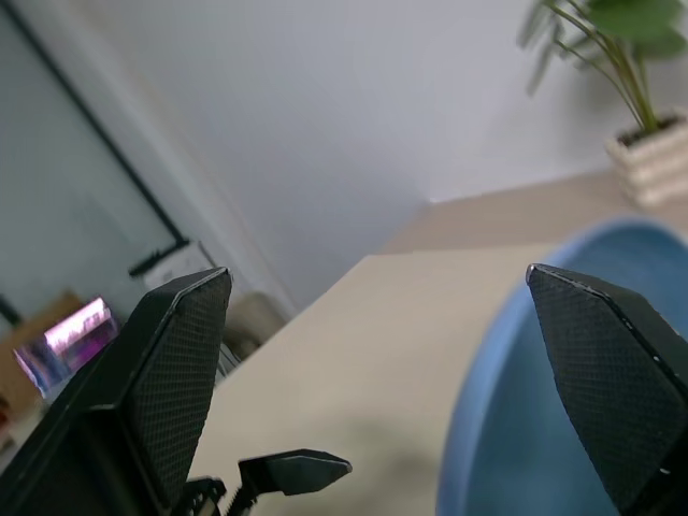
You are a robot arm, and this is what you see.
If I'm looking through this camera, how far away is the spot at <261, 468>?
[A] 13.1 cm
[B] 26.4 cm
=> B
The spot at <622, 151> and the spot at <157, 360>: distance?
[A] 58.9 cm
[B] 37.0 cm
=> A
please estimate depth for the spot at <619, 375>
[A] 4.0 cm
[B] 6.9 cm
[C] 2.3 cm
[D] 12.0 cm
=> B
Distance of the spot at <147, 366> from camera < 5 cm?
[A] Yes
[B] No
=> B
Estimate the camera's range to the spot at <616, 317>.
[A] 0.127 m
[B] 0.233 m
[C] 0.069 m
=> C
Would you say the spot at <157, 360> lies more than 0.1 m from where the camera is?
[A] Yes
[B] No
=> B
